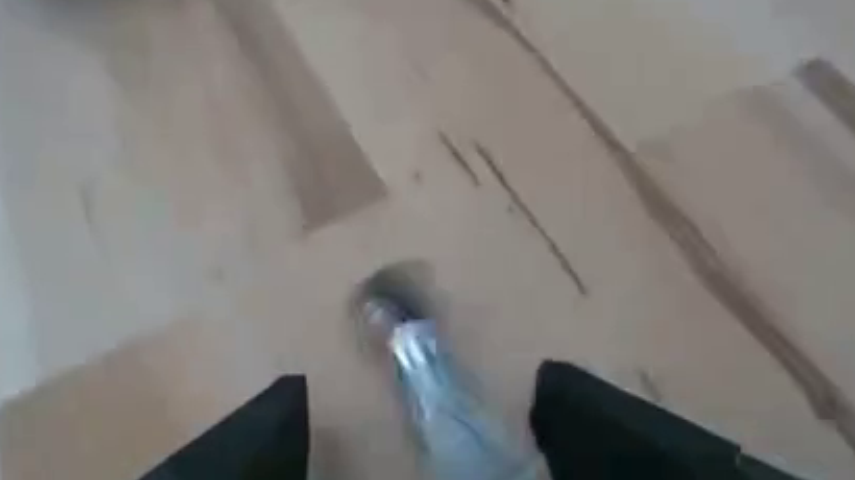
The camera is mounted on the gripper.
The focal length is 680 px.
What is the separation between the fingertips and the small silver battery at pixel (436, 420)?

0.2 cm

